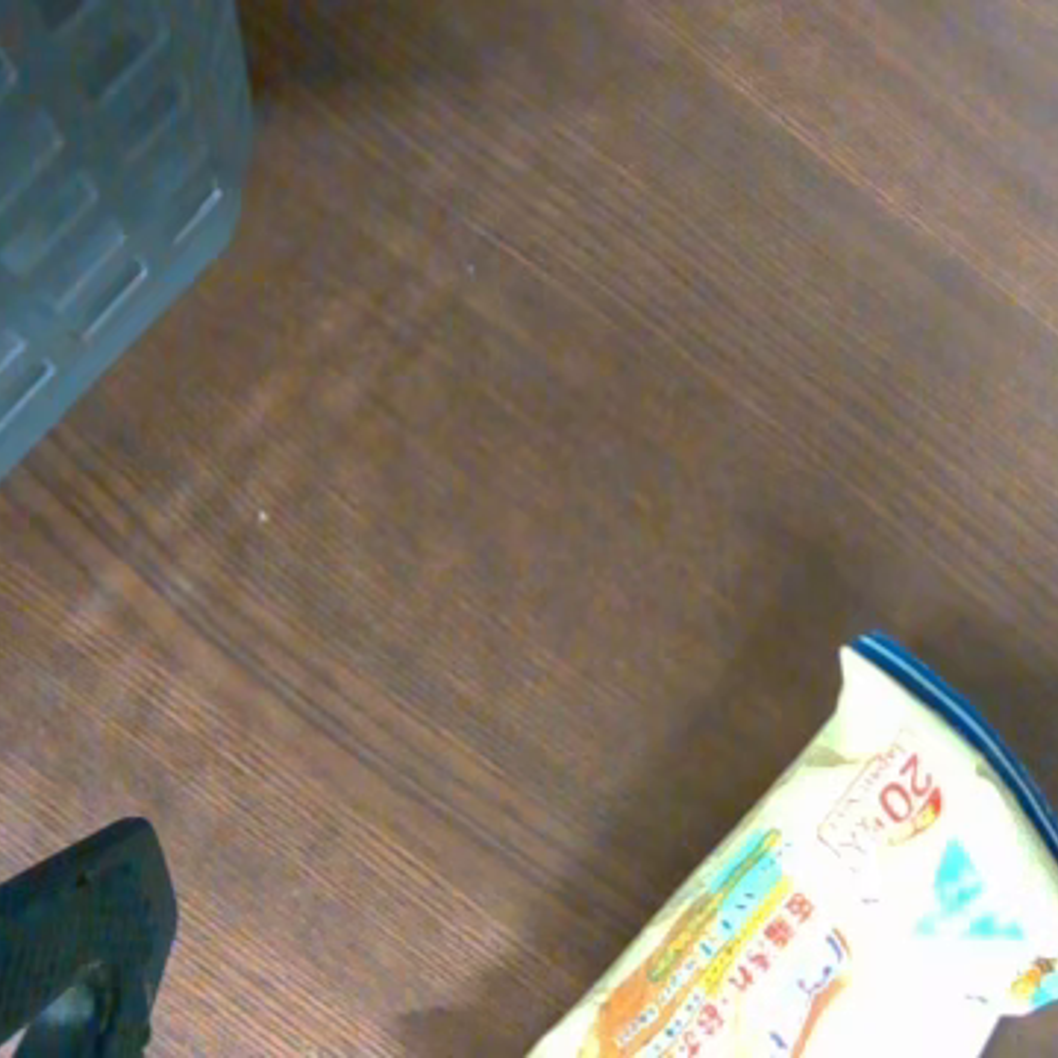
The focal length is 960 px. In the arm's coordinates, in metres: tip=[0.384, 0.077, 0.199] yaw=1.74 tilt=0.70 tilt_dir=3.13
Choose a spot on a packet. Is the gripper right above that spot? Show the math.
Packet: at (880, 924)
Where the gripper would land: (537, 786)
Error right in the picture ≈ 0.096 m
Error up in the picture ≈ -0.037 m
Picture right, in the arm's axes = (cos(yaw), sin(yaw)) = (cos(1.74), sin(1.74)) = (-0.168, 0.986)
Picture up, in the arm's axes = (-sin(yaw), cos(yaw)) = (-0.986, -0.168)
Move = error right · picture right + error up · picture up = 0.096 · (-0.168, 0.986) + (-0.037) · (-0.986, -0.168) = (0.020, 0.101) m
New position = tip + move = (0.384, 0.077) + (0.020, 0.101) = (0.404, 0.178) m
Distance to move = √(0.020² + 0.101²) = 0.103 m
Lined up (within 0.02 m)? 0.103 ≥ 0.02, so no
